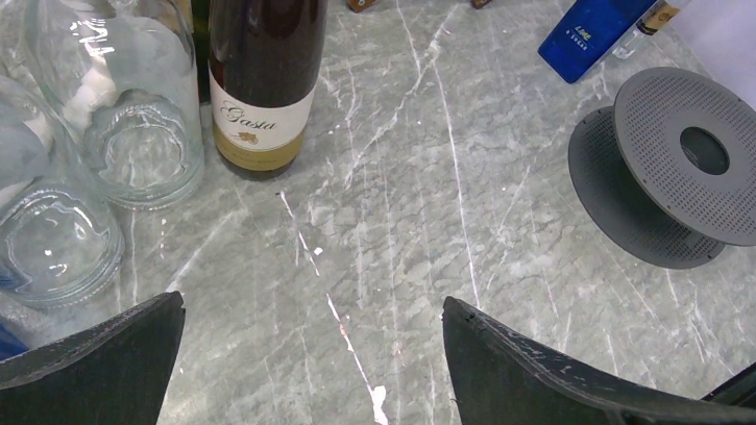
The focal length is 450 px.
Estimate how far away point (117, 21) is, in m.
0.24
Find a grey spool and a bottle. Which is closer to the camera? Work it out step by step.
Grey spool: pixel (628, 216), depth ~ 45.9 cm
Bottle: pixel (265, 31), depth ~ 25.0 cm
Comparison: 25.0 < 45.9
Closer: bottle
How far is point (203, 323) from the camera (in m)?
0.34
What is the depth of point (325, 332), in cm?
35.9
